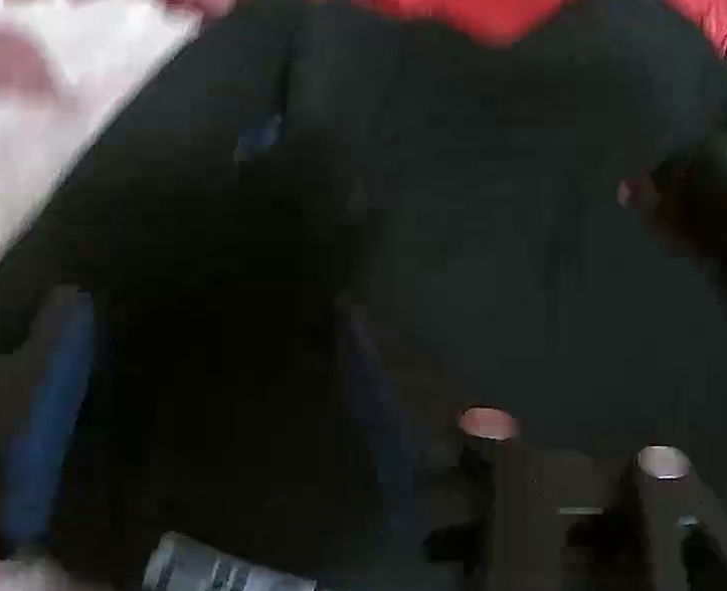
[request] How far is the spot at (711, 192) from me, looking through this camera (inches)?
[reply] 12.4 in
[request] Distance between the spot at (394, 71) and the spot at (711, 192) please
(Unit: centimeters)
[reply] 23.1 cm
